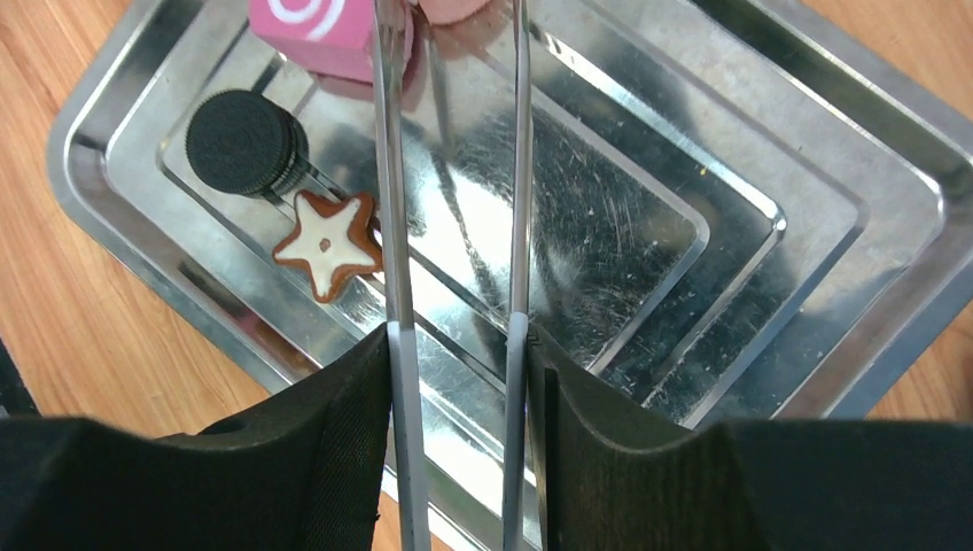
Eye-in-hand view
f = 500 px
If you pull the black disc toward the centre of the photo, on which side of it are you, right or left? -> Right.
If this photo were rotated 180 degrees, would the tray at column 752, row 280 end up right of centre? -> No.
